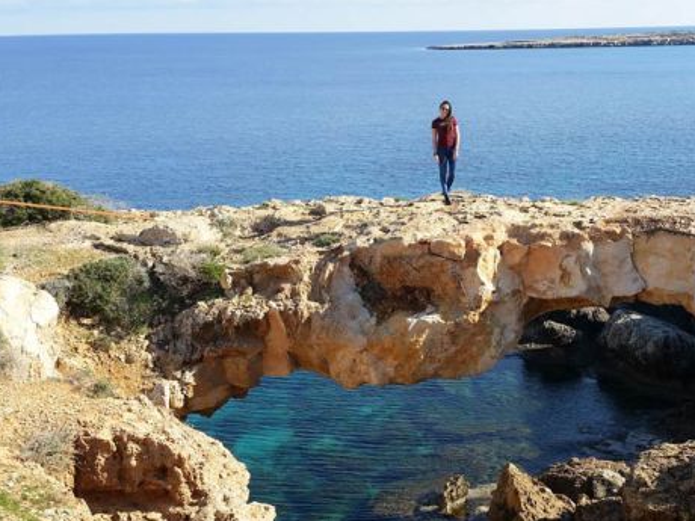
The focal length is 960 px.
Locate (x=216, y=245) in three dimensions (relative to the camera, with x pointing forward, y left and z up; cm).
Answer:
(2093, 273, 31)

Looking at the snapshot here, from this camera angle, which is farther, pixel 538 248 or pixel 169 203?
pixel 169 203

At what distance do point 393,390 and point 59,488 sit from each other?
21673 millimetres

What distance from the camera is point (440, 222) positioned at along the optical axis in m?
18.8

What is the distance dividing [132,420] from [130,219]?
1119 centimetres

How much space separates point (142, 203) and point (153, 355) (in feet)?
131

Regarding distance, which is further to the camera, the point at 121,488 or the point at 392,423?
the point at 392,423

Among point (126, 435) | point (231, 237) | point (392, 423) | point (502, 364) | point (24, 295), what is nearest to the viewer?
point (126, 435)

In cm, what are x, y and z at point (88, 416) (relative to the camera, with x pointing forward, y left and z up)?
(1443, 372, -227)

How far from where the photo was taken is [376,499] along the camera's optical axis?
2579 centimetres

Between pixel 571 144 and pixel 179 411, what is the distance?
62.2 meters

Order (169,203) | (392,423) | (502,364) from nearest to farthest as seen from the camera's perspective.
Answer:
1. (392,423)
2. (502,364)
3. (169,203)

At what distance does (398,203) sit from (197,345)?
7041 mm

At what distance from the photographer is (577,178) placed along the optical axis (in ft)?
200

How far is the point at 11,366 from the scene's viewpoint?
15.8 metres

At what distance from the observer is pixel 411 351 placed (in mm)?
17938

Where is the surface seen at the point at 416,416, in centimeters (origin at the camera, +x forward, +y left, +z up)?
(3160, -227, -515)

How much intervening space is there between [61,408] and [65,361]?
3.26 m

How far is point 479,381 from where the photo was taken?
115 feet

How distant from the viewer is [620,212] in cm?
1851

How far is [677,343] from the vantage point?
34787 mm

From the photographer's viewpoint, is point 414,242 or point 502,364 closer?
point 414,242

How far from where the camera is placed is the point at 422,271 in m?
18.1
